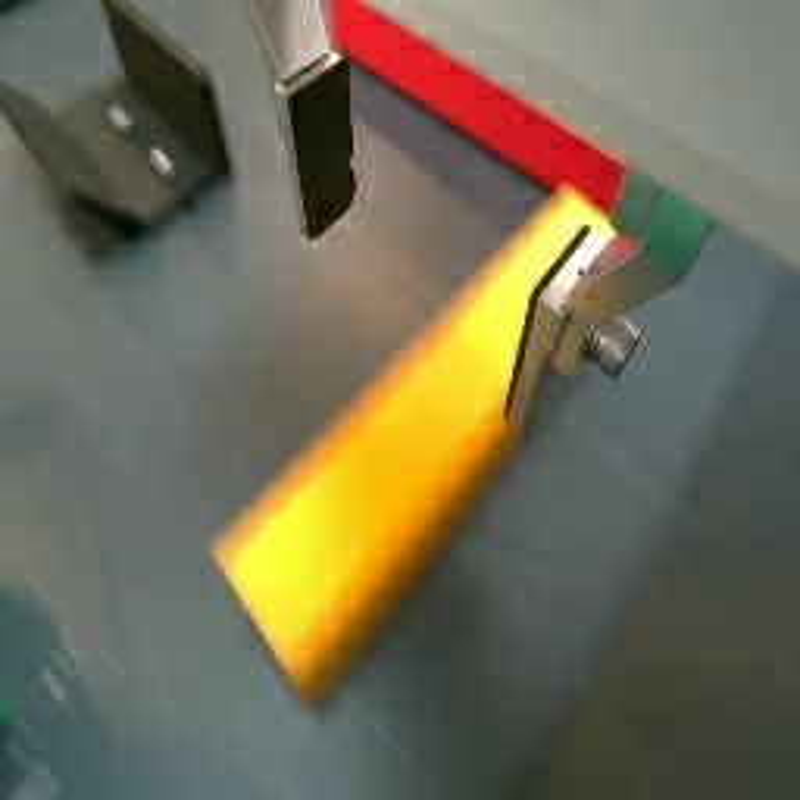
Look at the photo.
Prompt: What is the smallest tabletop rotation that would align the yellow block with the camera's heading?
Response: 43 degrees

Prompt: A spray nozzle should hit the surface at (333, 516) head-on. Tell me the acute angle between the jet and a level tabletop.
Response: 89 degrees

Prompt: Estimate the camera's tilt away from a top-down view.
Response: 35 degrees

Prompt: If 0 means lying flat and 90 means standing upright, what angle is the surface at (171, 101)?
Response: 88 degrees

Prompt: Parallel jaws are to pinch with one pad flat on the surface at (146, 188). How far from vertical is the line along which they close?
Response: 0 degrees

